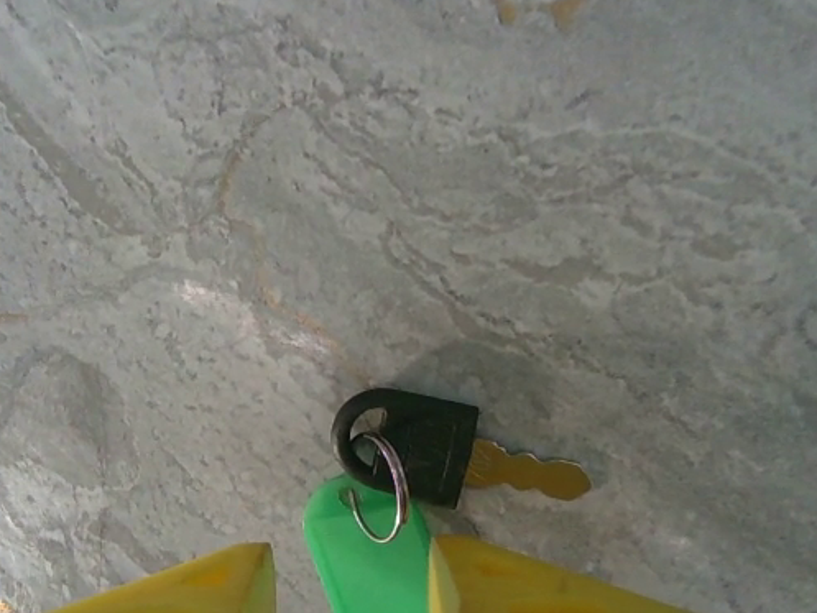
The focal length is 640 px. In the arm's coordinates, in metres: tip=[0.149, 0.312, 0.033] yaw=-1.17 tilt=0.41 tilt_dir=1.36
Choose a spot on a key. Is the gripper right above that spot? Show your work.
Key: pixel (429, 447)
Where the gripper would land: (383, 518)
Gap right in the picture ~ 0.008 m
Gap up in the picture ~ 0.014 m
Picture right, in the arm's axes = (cos(yaw), sin(yaw)) = (cos(-1.17), sin(-1.17)) = (0.390, -0.921)
Picture up, in the arm's axes = (-sin(yaw), cos(yaw)) = (0.921, 0.390)
Move = gap right * picture right + gap up * picture up = 0.008 * (0.390, -0.921) + 0.014 * (0.921, 0.390) = (0.016, -0.002) m
Target = tip + move = (0.149, 0.312) + (0.016, -0.002) = (0.165, 0.310) m
Length of the move = sqrt(0.016**2 + (-0.002)**2) = 0.016 m
Lined up (within 0.02 m)? 0.016 < 0.02, so yes
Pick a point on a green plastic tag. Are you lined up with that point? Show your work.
Green plastic tag: pixel (377, 607)
Where the gripper would land: (383, 518)
Gap right in the picture ~ -0.002 m
Gap up in the picture ~ -0.018 m
Picture right, in the arm's axes = (cos(yaw), sin(yaw)) = (cos(-1.17), sin(-1.17)) = (0.390, -0.921)
Picture up, in the arm's axes = (-sin(yaw), cos(yaw)) = (0.921, 0.390)
Move = gap right * picture right + gap up * picture up = -0.002 * (0.390, -0.921) + (-0.018) * (0.921, 0.390) = (-0.017, -0.005) m
Target = tip + move = (0.149, 0.312) + (-0.017, -0.005) = (0.132, 0.307) m
Length of the move = sqrt((-0.017)**2 + (-0.005)**2) = 0.018 m
Lined up (within 0.02 m)? 0.018 < 0.02, so yes
